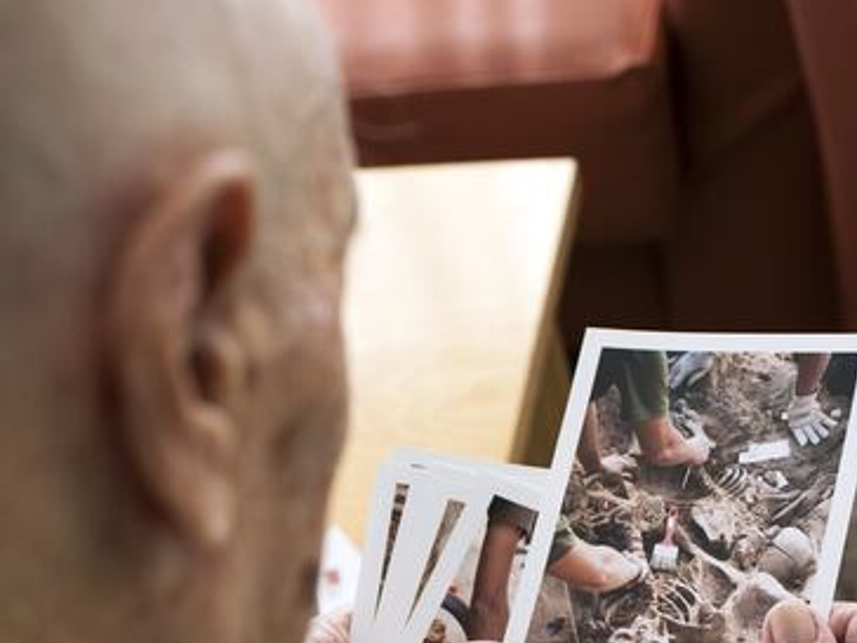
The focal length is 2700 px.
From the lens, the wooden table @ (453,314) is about 1.41 m away.
